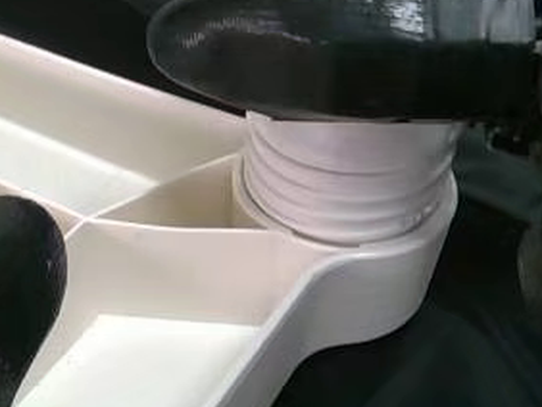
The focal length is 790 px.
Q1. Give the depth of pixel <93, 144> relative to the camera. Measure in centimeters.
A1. about 23.0 cm

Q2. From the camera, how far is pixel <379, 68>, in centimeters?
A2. about 13.0 cm

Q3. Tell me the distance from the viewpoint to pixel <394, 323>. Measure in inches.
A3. about 7.6 in

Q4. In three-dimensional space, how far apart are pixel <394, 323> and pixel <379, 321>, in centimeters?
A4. about 0.6 cm

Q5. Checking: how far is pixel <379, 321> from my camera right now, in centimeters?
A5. about 18.9 cm

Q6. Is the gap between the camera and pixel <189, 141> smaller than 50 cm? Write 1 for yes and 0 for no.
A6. 1

